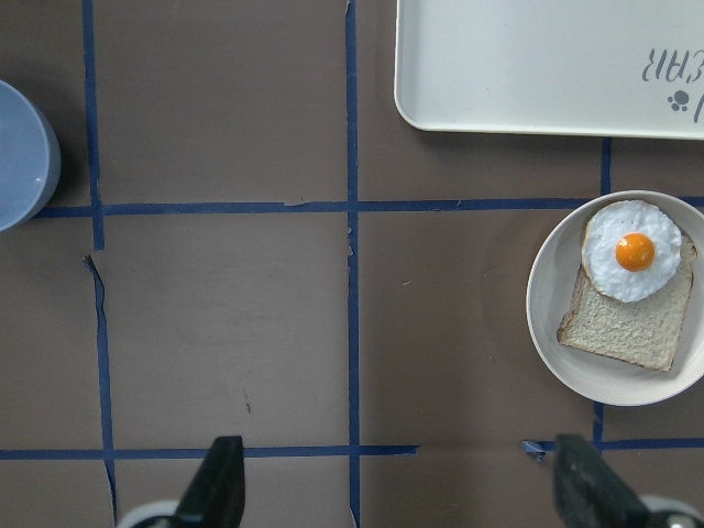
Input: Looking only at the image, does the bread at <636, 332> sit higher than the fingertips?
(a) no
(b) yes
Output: (b) yes
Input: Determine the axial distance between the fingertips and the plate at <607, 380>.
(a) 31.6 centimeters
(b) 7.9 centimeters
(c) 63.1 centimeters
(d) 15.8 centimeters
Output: (a) 31.6 centimeters
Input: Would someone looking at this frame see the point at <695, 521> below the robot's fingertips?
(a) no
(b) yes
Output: (b) yes
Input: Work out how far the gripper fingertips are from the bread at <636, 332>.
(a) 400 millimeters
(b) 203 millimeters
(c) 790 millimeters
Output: (a) 400 millimeters
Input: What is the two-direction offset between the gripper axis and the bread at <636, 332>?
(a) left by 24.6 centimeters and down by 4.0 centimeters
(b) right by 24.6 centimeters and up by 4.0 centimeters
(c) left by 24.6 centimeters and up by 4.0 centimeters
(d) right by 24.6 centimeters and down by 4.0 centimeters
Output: (d) right by 24.6 centimeters and down by 4.0 centimeters
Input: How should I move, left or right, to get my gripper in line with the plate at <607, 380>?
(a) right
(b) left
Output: (a) right
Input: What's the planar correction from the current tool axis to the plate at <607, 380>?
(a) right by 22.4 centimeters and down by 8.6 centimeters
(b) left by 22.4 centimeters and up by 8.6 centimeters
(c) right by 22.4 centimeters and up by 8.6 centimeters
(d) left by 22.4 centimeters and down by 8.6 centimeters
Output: (a) right by 22.4 centimeters and down by 8.6 centimeters
